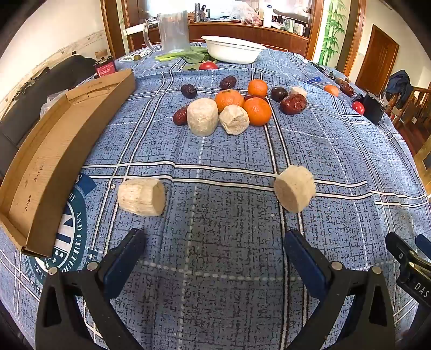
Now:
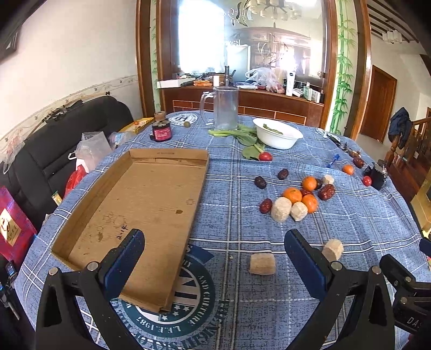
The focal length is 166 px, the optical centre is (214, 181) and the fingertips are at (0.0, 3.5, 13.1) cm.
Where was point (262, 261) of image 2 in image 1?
[131, 190]
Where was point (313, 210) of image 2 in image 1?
[262, 119]
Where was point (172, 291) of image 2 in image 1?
[41, 229]
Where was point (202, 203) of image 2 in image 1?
[109, 125]
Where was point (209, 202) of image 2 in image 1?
[117, 122]
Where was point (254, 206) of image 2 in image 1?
[168, 117]
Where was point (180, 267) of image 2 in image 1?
[65, 202]
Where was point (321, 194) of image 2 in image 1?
[284, 104]
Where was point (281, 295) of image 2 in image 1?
[172, 259]
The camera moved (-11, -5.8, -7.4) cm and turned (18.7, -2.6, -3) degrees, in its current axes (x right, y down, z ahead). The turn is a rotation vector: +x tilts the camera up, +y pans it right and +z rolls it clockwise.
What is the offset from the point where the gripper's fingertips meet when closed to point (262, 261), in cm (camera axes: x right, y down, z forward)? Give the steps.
Same point in image 1: (131, 190)
Lens distortion: too large to triangulate
Depth by eye ≈ 17.3 cm
Right of the camera ≈ 5.7 cm
Down from the camera ≈ 9.5 cm
From the fingertips = (right, down, depth) - fingertips = (5.7, 9.5, 17.3) - (0.0, 3.5, 13.1) = (5.7, 6.0, 4.2) cm
Would closing now pinch that exact spot? no
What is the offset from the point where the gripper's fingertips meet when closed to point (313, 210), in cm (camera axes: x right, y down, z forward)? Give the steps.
Same point in image 1: (262, 119)
Lens distortion: too large to triangulate
Depth by eye ≈ 24.7 cm
Right of the camera ≈ 17.0 cm
Down from the camera ≈ 5.0 cm
From the fingertips = (right, down, depth) - fingertips = (17.0, 5.0, 24.7) - (0.0, 3.5, 13.1) = (17.0, 1.5, 11.6) cm
Would closing now pinch that exact spot? no
